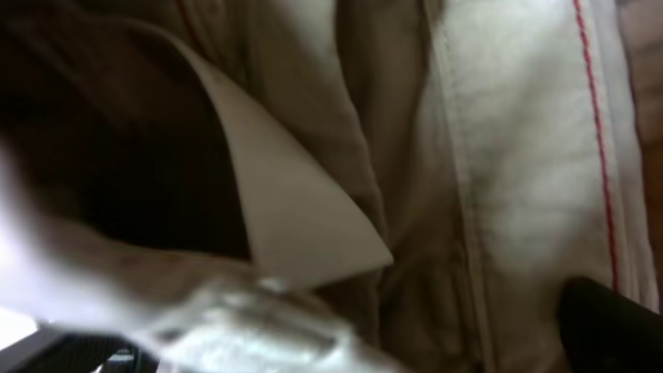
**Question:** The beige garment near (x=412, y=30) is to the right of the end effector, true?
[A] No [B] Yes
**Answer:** [B]

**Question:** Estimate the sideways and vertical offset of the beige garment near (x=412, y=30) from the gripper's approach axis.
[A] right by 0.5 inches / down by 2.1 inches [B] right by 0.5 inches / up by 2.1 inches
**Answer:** [B]

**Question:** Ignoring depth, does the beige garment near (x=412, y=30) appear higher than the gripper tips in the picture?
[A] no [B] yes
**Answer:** [B]

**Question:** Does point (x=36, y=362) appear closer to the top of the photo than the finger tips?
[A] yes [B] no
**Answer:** [B]

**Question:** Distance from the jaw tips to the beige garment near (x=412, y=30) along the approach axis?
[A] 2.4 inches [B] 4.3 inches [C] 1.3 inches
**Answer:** [C]

